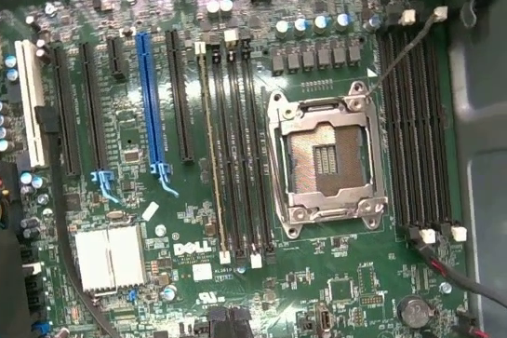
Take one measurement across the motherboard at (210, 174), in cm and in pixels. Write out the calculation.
Physical size: about 30.7 cm
Opposite edges: (22, 184), (455, 161)
Apparent size = sqrt((455 - 22)^2 + (184 - 161)^2) = 434 px
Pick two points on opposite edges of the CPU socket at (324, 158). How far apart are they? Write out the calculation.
Physical size: about 8.3 cm
Opposite edges: (318, 99), (332, 219)
Apparent size = sqrt((332 - 318)^2 + (219 - 99)^2) = 121 px
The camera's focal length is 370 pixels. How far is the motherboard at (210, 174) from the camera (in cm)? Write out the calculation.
Distance from the camera = focal length * physical size / apparent size = 370 * 30.7 / 434 = 26.2 cm
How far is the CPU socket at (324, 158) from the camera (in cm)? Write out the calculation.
Distance from the camera = focal length * physical size / apparent size = 370 * 8.3 / 121 = 25.4 cm
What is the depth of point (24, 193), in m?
0.255
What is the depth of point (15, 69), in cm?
25.8
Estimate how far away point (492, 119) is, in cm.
22.3
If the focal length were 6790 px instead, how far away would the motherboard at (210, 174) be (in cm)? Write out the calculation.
Distance from the camera = focal length * physical size / apparent size = 6790 * 30.7 / 434 = 480.3 cm
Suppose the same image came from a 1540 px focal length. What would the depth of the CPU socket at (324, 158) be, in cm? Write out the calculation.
Distance from the camera = focal length * physical size / apparent size = 1540 * 8.3 / 121 = 105.6 cm
